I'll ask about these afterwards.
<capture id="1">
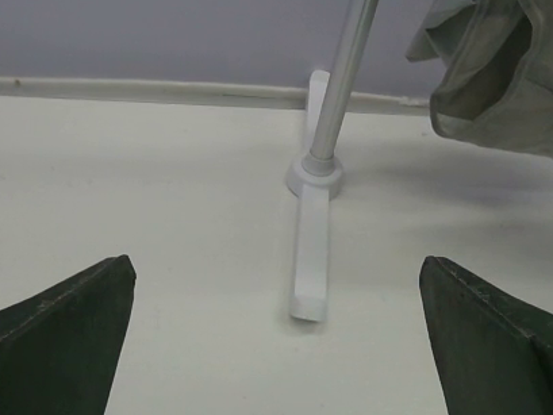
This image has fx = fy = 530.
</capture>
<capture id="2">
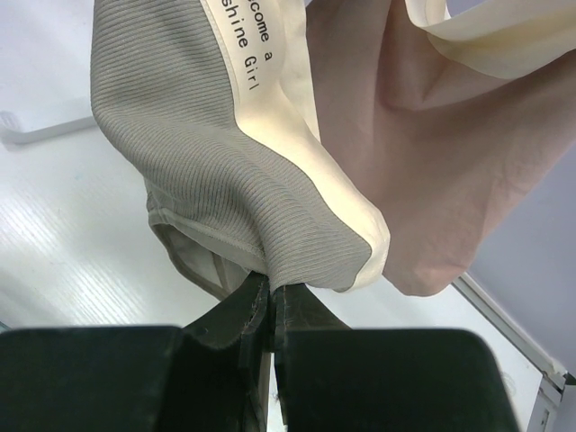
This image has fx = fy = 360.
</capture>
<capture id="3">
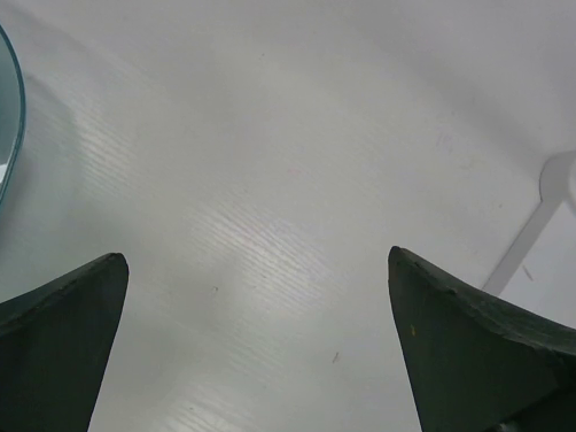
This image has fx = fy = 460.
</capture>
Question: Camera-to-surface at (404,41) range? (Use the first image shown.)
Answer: 675 mm

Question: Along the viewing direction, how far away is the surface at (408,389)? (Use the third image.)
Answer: 308 mm

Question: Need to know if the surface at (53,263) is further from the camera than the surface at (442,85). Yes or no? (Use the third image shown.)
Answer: no

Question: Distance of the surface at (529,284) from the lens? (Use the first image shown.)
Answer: 532 mm

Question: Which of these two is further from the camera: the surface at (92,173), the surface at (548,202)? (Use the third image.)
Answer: the surface at (548,202)

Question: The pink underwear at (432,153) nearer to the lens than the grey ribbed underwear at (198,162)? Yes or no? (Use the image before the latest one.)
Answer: no

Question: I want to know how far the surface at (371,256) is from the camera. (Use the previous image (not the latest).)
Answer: 159 mm

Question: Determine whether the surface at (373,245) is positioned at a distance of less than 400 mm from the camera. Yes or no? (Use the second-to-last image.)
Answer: yes

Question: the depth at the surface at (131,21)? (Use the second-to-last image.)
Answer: 126 mm

